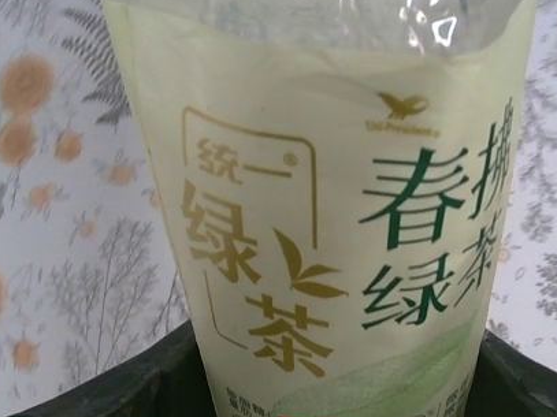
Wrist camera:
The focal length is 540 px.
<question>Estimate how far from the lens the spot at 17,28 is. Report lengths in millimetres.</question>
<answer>~402 mm</answer>
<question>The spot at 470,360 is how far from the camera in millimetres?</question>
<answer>~96 mm</answer>
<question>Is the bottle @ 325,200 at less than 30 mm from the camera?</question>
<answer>No</answer>
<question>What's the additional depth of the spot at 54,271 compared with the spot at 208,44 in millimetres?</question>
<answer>~298 mm</answer>
